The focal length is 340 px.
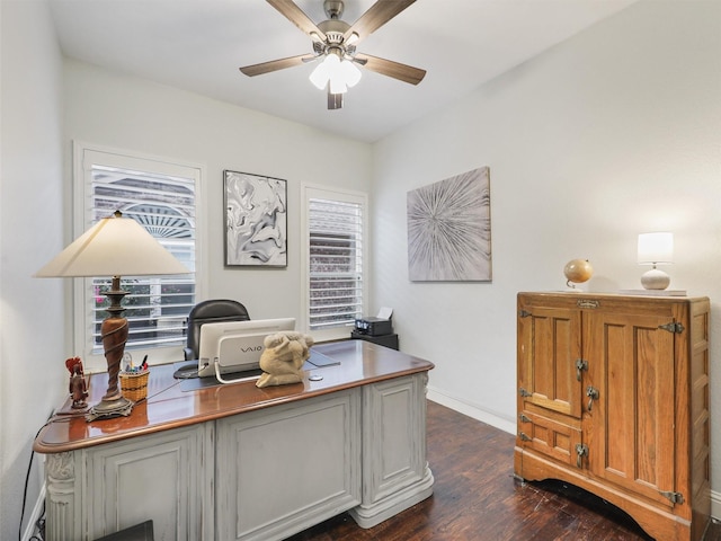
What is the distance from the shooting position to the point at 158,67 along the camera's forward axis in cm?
280

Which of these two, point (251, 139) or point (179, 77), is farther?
point (251, 139)

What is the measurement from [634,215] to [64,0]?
12.5 feet

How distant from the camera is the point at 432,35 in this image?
8.01ft

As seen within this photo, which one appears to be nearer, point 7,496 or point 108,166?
point 7,496

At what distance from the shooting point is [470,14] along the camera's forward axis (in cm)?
224

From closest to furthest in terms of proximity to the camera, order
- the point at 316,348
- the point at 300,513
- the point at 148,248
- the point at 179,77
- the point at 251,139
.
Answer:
1. the point at 148,248
2. the point at 300,513
3. the point at 316,348
4. the point at 179,77
5. the point at 251,139

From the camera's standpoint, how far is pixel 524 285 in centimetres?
281

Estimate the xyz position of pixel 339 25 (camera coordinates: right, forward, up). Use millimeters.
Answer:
(-124, 2051, 1462)

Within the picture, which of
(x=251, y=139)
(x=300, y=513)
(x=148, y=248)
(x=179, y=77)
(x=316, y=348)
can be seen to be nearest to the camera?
(x=148, y=248)

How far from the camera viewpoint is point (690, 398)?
1.62 meters

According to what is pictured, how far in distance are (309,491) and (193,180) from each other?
9.10 feet

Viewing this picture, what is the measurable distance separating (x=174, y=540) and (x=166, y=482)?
242mm

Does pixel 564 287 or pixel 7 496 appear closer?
pixel 7 496

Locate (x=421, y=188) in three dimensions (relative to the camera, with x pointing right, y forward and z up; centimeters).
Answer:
(66, 371, 88)

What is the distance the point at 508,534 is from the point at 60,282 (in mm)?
3263

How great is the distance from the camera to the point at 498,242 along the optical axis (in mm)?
3018

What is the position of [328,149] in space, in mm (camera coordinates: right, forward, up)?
(-381, 4078, 1437)

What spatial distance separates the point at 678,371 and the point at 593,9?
227 centimetres

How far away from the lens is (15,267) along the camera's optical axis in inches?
57.6

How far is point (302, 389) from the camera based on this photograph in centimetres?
166

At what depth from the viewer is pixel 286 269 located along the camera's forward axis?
375 centimetres

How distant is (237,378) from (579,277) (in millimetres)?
2168
